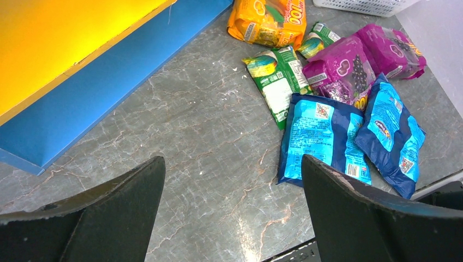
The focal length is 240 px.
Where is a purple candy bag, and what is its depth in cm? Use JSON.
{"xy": [338, 71], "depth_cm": 45.6}
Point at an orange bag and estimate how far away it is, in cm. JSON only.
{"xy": [267, 23], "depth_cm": 48.3}
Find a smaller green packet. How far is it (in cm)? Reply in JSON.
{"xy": [274, 66], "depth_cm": 47.6}
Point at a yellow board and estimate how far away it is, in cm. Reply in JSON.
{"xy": [57, 33], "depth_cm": 26.3}
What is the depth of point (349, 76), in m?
0.464
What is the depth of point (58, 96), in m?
0.366
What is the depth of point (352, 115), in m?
0.449
